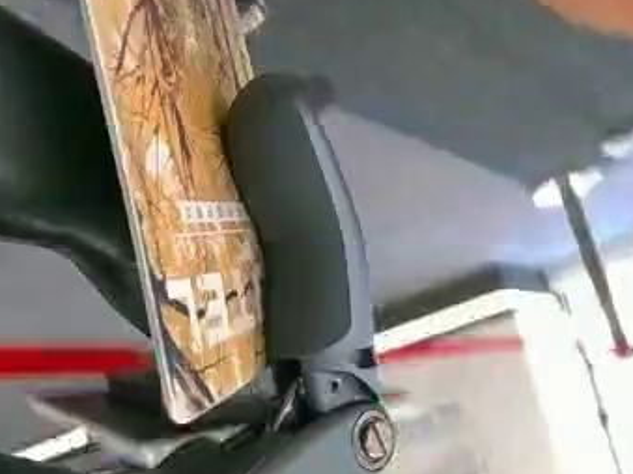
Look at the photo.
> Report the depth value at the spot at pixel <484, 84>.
Around 8.5 feet.
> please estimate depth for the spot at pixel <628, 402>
The depth is 16.4 feet.
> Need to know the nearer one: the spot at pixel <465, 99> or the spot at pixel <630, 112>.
That would be the spot at pixel <465, 99>.
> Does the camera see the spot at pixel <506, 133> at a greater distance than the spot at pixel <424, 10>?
Yep
